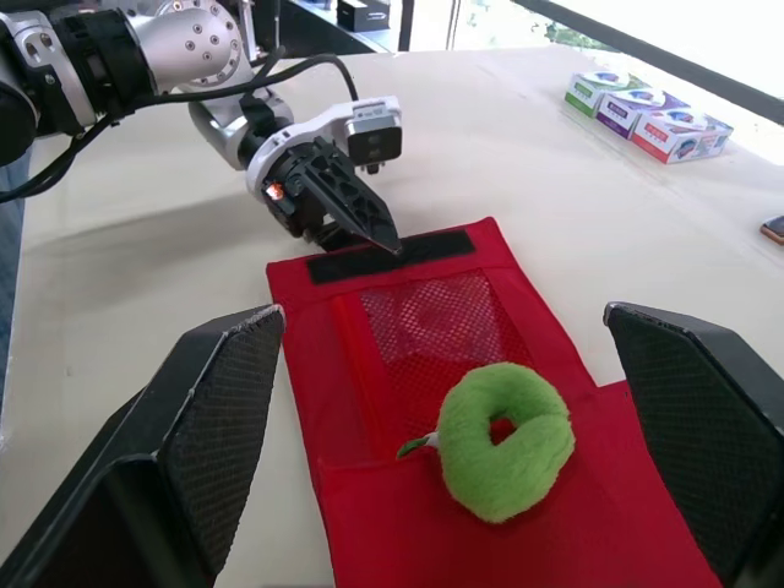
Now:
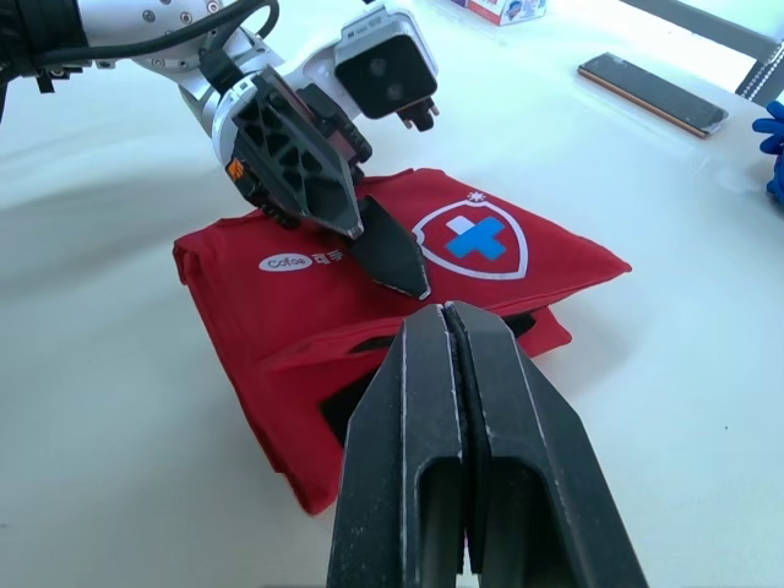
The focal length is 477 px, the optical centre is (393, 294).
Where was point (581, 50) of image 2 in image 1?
[763, 201]
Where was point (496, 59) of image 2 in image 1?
[659, 204]
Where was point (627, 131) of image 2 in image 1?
out of view
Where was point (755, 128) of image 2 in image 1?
out of view
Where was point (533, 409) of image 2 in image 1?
on the gripper
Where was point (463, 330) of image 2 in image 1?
on the gripper
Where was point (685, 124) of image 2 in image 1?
out of view
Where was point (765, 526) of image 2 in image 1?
out of view
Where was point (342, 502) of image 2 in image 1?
on the gripper
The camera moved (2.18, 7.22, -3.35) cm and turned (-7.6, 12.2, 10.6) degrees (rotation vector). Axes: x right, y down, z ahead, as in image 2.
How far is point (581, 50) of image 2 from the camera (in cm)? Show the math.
In image 1: (763, 201)
Lens distortion: too large to triangulate
Estimated depth ≈ 59.0 cm
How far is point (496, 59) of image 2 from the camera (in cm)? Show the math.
In image 1: (659, 204)
Lens distortion: small
Without the rotation = (659, 204) rotated by (7.6, -12.2, -10.6) degrees = (521, 111)
Shift in y = 111 - 59 = 52 px
Pixels from centre = 111 - 294 = -183 px
Depth = (focal length · move down - pixels from centre · move ahead) / shift = (477 · 7.22 - (-183) · (-3.35)) / 52 = (3443.94 - 613.05) / 52 = 2830.89 / 52 = 54.4 cm
